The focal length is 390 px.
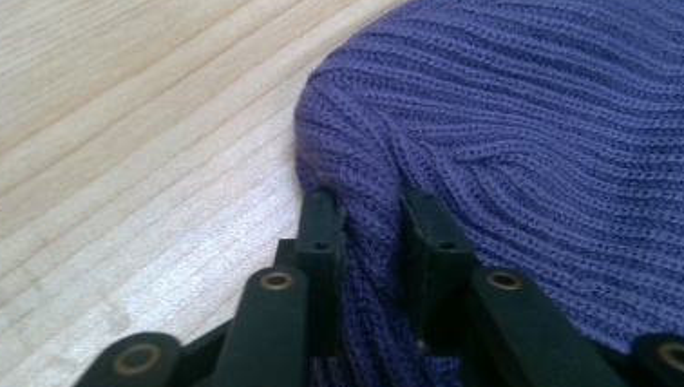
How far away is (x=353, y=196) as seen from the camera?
94 mm

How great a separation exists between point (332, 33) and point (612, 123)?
9.8cm

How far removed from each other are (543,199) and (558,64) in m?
0.05

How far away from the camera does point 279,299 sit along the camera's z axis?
0.07 m

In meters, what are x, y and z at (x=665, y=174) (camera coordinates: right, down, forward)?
(0.093, -0.005, 0.116)

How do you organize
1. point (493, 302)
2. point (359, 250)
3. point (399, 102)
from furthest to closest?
point (399, 102) → point (359, 250) → point (493, 302)

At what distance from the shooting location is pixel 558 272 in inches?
4.05

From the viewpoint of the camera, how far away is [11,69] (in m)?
0.12

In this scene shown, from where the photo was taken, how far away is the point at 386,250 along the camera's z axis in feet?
0.30

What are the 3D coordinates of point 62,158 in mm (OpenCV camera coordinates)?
(-83, -11, 113)

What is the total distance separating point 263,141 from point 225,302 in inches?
1.97

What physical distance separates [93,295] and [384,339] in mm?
80

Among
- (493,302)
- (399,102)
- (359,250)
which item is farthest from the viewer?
(399,102)

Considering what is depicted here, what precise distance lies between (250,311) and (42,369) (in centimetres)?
7.9

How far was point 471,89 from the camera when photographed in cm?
12.4

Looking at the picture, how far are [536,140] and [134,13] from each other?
0.14 meters

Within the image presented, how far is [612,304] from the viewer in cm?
10.0

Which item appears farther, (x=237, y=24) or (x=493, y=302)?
(x=237, y=24)

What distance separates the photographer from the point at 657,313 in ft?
0.32

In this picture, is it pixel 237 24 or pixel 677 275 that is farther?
pixel 237 24

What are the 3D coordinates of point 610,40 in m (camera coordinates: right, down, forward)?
(0.092, -0.052, 0.137)

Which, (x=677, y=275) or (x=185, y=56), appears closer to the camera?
(x=677, y=275)

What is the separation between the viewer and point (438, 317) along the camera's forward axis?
0.08 meters
